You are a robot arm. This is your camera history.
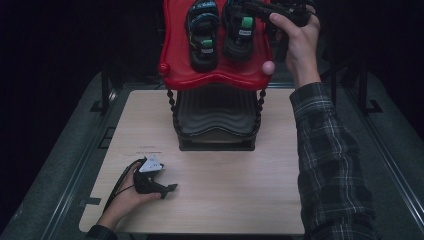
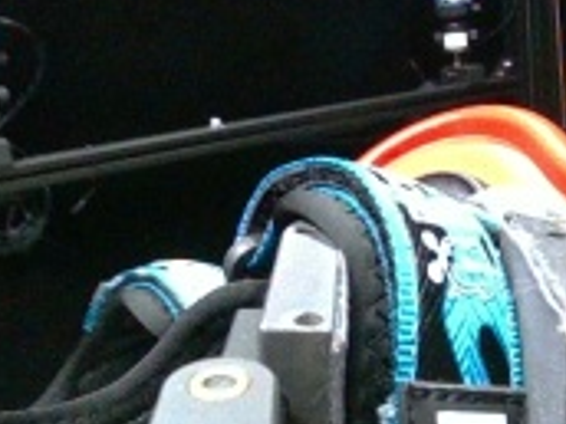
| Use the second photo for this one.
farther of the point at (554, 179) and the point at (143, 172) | The point at (143, 172) |
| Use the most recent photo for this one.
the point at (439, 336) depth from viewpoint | 0.09 m |
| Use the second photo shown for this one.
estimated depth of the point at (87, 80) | 1.15 m |
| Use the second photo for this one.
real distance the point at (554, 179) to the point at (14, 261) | 1.03 m |
